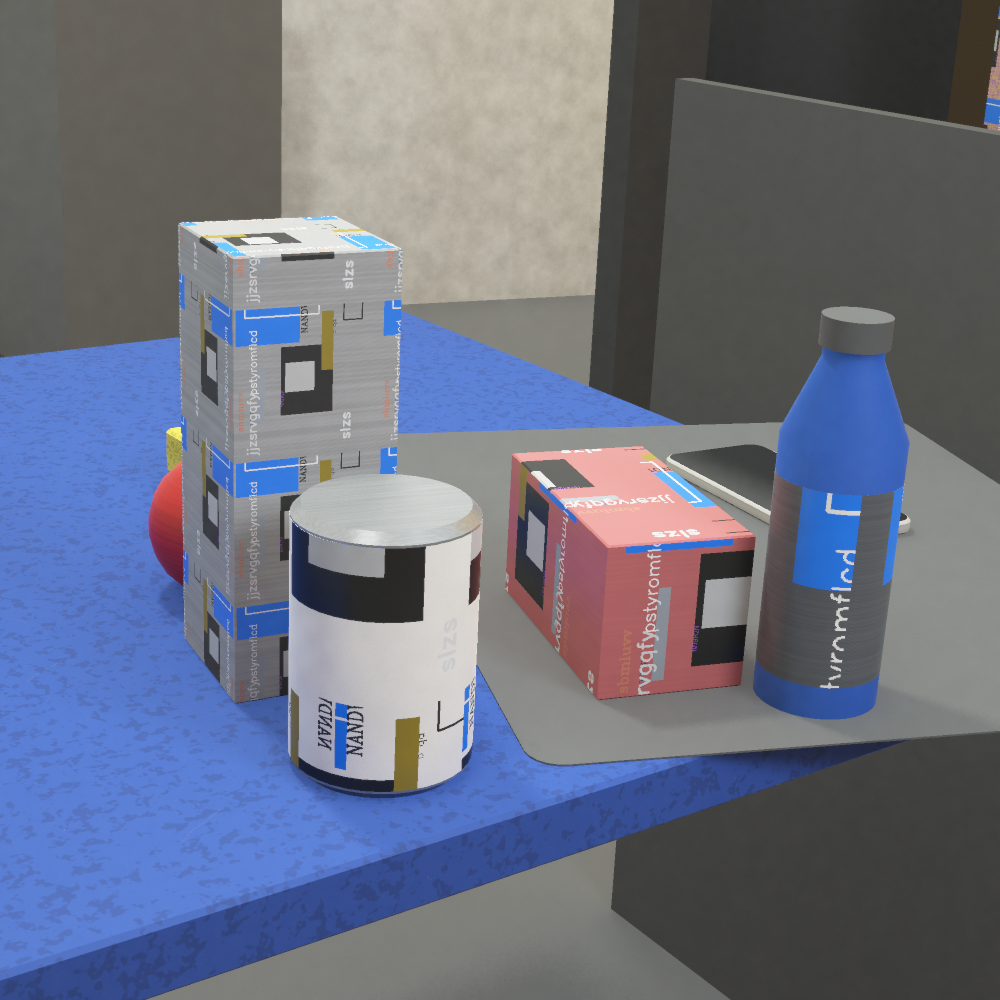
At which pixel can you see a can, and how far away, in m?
(383, 633), 0.650 m

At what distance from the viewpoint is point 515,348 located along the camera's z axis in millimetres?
3991

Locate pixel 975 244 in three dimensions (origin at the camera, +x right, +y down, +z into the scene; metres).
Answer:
(0.353, -0.190, 1.303)

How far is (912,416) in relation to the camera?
4.528 feet

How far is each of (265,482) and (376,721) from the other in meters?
0.119

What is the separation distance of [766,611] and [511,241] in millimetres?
3712

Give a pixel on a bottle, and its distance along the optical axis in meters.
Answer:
(833, 527), 0.730 meters

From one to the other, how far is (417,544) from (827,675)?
0.693 feet

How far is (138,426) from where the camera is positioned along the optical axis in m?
1.110

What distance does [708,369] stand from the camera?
1568 mm

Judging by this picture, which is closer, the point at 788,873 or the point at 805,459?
the point at 805,459

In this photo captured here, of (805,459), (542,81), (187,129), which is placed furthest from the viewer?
(542,81)

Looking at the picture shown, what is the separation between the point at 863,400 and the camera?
0.720 meters

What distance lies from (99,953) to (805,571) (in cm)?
32.9

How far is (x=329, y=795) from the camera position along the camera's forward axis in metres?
0.678

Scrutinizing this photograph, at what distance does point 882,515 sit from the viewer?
732 mm

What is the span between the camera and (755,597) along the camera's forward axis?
0.886 meters

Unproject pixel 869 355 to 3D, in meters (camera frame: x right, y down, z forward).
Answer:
(0.152, -0.059, 0.720)

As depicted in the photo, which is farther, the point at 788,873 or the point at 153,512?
the point at 788,873
